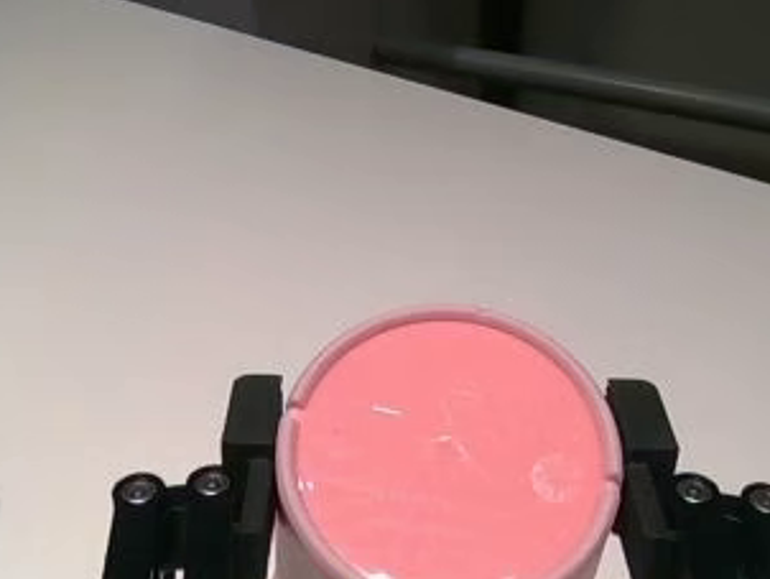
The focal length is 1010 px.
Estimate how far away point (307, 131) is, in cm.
49.9
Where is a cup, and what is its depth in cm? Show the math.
Pixel: (444, 485)
Opposite edges: (276, 474), (620, 457)
Span in the image = sqrt((620 - 276)**2 + (474 - 457)**2) = 344 px
True span ~ 5.3 cm
Distance = focal length * true span / span in the image = 1010 * 5.3 / 344 = 15.6 cm
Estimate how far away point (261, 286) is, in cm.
40.8
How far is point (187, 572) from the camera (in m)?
0.134
